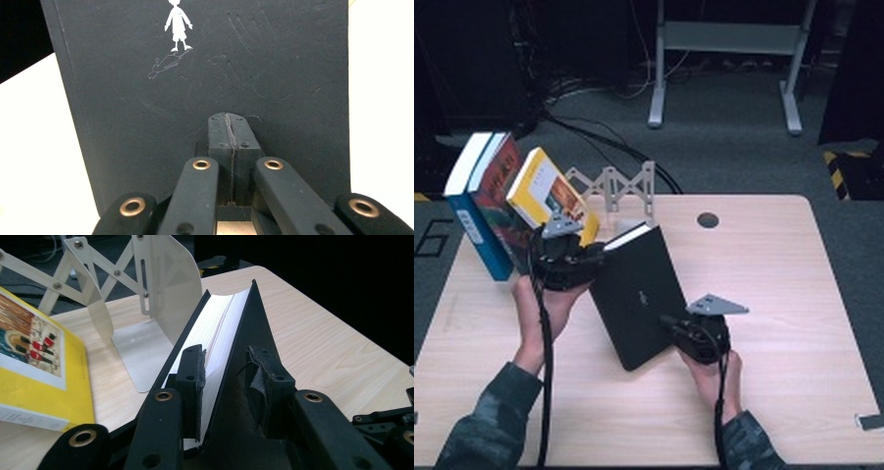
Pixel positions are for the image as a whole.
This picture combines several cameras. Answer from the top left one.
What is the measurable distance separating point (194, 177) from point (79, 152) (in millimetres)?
188

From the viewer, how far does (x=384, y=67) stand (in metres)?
0.190

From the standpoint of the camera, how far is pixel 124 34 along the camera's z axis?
0.373ft

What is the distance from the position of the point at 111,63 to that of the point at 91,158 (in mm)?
60

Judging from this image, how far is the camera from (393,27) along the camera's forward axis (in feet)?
0.733

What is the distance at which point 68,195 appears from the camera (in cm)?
17.6

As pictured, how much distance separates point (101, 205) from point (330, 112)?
0.146 meters

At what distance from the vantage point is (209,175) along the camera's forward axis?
0.212ft

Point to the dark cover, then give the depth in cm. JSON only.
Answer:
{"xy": [195, 88], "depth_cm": 11.7}

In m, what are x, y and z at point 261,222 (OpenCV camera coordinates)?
(0.018, 0.034, 0.069)

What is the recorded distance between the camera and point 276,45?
4.20 inches

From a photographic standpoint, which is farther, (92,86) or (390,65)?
(390,65)

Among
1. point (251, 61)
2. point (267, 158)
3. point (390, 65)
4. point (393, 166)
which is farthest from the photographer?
point (390, 65)

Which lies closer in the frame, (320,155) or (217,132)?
(217,132)

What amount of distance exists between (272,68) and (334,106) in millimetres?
37

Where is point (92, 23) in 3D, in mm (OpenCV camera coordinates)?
(-62, -51, 114)

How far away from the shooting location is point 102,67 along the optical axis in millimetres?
120

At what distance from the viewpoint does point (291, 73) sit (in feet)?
0.358
